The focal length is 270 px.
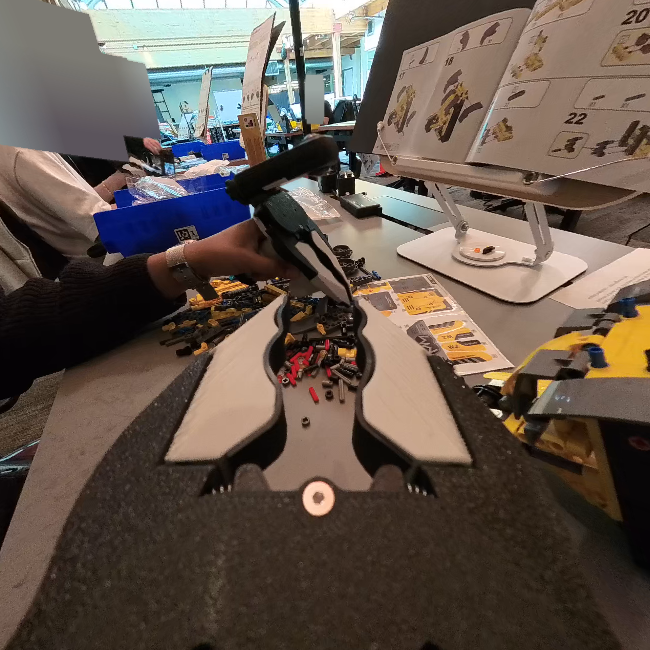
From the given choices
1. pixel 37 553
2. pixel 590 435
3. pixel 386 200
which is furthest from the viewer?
pixel 386 200

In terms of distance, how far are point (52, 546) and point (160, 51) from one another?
7.206m

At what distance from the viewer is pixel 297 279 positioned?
333 mm

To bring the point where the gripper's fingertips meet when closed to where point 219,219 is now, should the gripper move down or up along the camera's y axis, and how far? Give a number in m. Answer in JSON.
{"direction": "up", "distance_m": 0.208}

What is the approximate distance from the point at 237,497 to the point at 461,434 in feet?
0.176

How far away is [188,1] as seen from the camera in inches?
183.24

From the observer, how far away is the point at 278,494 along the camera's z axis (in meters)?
0.053

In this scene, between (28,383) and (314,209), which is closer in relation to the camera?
(28,383)

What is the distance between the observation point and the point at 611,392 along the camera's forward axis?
96mm

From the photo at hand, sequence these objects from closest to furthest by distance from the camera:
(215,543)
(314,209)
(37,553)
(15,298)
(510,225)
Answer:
1. (215,543)
2. (37,553)
3. (15,298)
4. (510,225)
5. (314,209)

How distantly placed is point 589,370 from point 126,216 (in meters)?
0.654

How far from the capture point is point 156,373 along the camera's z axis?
29.9 centimetres

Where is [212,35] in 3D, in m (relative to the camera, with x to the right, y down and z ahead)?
(-1.999, -5.165, 4.857)

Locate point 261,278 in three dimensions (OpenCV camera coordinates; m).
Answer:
(-0.083, -0.060, 0.355)

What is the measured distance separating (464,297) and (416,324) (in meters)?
0.086

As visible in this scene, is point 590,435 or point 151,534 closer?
point 151,534

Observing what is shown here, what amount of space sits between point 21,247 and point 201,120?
181.1 centimetres

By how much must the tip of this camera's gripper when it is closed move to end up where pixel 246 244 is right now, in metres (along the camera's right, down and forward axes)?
(-0.092, -0.081, 0.170)

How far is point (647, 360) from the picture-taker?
10.4 cm

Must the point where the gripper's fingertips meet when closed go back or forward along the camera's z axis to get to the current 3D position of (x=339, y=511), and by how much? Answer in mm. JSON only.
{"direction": "back", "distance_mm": 102}

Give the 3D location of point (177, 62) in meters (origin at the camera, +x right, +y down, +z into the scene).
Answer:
(-2.644, -4.712, 4.901)

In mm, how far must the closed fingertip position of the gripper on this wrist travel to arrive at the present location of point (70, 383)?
327

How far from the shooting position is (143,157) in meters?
1.413

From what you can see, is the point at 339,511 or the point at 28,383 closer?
the point at 339,511

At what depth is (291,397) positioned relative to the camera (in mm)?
256

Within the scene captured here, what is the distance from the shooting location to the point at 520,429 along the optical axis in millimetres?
164
